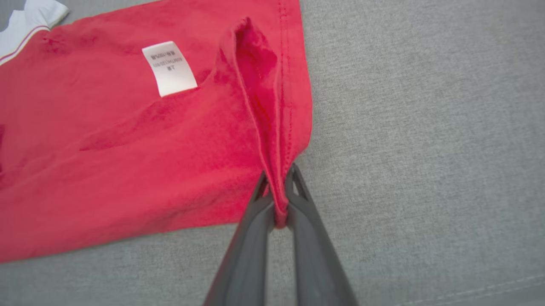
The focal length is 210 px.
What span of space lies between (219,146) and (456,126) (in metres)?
0.158

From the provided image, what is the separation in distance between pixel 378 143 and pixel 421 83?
5.6 centimetres

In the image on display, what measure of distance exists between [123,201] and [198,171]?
0.185 feet

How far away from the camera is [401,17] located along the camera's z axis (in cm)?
16.6

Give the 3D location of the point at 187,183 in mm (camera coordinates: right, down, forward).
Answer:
(-56, 21, 138)

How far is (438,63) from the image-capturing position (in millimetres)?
149

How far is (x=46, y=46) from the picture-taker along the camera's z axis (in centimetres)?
19.8

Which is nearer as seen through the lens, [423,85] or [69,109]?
[423,85]

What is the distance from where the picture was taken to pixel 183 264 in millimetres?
136

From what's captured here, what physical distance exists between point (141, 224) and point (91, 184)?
53 mm

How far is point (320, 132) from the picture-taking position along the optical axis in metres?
0.144

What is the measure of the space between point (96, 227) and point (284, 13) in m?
0.213

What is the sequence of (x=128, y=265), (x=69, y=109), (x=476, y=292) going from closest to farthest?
1. (x=476, y=292)
2. (x=128, y=265)
3. (x=69, y=109)

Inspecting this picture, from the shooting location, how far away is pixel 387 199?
0.423 ft

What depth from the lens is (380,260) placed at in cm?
12.3

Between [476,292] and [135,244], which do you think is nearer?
[476,292]

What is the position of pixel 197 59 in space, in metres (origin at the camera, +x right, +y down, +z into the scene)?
(-0.059, -0.073, 0.164)

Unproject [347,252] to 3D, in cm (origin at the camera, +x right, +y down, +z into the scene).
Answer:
(4.5, 6.1, 12.6)

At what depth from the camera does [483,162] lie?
0.127 meters

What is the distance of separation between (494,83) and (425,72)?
47 millimetres

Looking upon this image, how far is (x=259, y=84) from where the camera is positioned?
0.452ft

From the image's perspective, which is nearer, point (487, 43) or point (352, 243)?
point (352, 243)

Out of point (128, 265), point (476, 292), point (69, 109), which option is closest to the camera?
point (476, 292)
